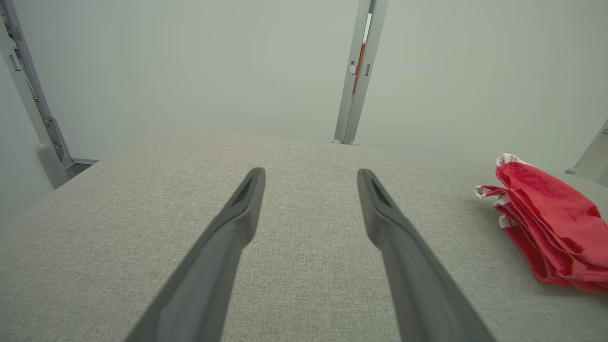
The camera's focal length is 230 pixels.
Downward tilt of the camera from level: 34°
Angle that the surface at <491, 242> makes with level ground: 0°
